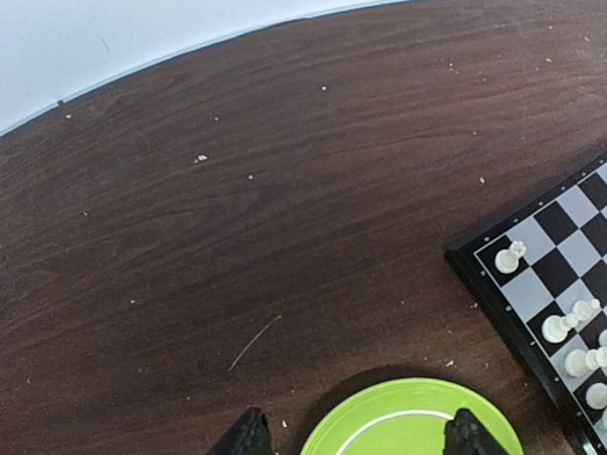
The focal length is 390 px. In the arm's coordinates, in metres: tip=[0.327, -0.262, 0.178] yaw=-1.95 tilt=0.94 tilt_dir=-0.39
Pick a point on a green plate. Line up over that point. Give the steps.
Green plate: pixel (378, 443)
Where the gripper would land: (352, 427)
Offset right in the picture ≈ 0.017 m
Offset up in the picture ≈ -0.010 m
Picture right, in the arm's axes = (cos(yaw), sin(yaw)) = (cos(-1.95), sin(-1.95)) = (-0.370, -0.929)
Picture up, in the arm's axes = (-sin(yaw), cos(yaw)) = (0.929, -0.370)
Move = offset right · picture right + offset up · picture up = 0.017 · (-0.370, -0.929) + (-0.010) · (0.929, -0.370) = (-0.016, -0.012) m
New position = tip + move = (0.327, -0.262) + (-0.016, -0.012) = (0.311, -0.274) m
Length of the move = √((-0.016)² + (-0.012)²) = 0.02000 m
Lined up to begin with (within 0.02 m)? 0.02000 ≥ 0.02, so no
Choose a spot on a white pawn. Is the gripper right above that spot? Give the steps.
White pawn: pixel (579, 360)
Where the gripper would land: (352, 427)
Offset right in the picture ≈ 0.160 m
Offset up in the picture ≈ 0.035 m
Picture right, in the arm's axes = (cos(yaw), sin(yaw)) = (cos(-1.95), sin(-1.95)) = (-0.370, -0.929)
Picture up, in the arm's axes = (-sin(yaw), cos(yaw)) = (0.929, -0.370)
Move = offset right · picture right + offset up · picture up = 0.160 · (-0.370, -0.929) + 0.035 · (0.929, -0.370) = (-0.027, -0.162) m
New position = tip + move = (0.327, -0.262) + (-0.027, -0.162) = (0.300, -0.424) m
Length of the move = √((-0.027)² + (-0.162)²) = 0.164 m
Lined up (within 0.02 m)? 0.164 ≥ 0.02, so no
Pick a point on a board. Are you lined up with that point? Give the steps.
Board: pixel (600, 243)
Where the gripper would land: (352, 427)
Offset right in the picture ≈ 0.205 m
Offset up in the picture ≈ 0.129 m
Picture right, in the arm's axes = (cos(yaw), sin(yaw)) = (cos(-1.95), sin(-1.95)) = (-0.370, -0.929)
Picture up, in the arm's axes = (-sin(yaw), cos(yaw)) = (0.929, -0.370)
Move = offset right · picture right + offset up · picture up = 0.205 · (-0.370, -0.929) + 0.129 · (0.929, -0.370) = (0.044, -0.238) m
New position = tip + move = (0.327, -0.262) + (0.044, -0.238) = (0.371, -0.500) m
Length of the move = √(0.044² + (-0.238)²) = 0.242 m
Lined up (within 0.02 m)? 0.242 ≥ 0.02, so no
